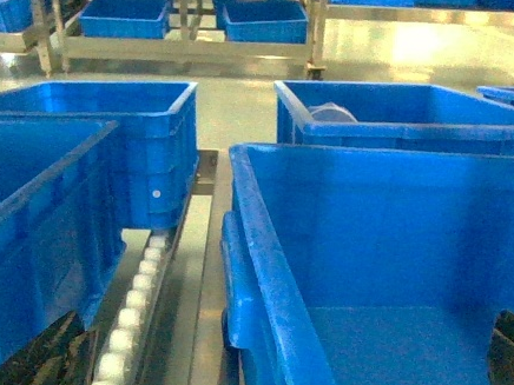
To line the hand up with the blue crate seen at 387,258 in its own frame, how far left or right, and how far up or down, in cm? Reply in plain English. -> In the gripper's own frame, pointing the fingers straight at the blue crate seen at 387,258 calls for a shift of 12.3 centimeters right and 18.7 centimeters down.
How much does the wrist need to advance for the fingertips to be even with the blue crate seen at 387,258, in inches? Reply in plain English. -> The remaining forward travel before the fingers are even with the blue crate seen at 387,258 is 11.8 inches.
